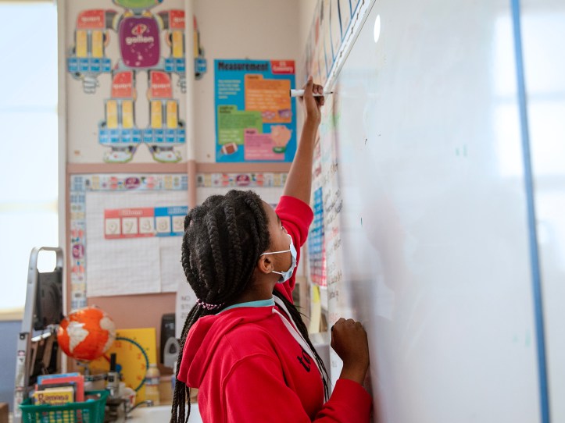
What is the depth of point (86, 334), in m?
2.031
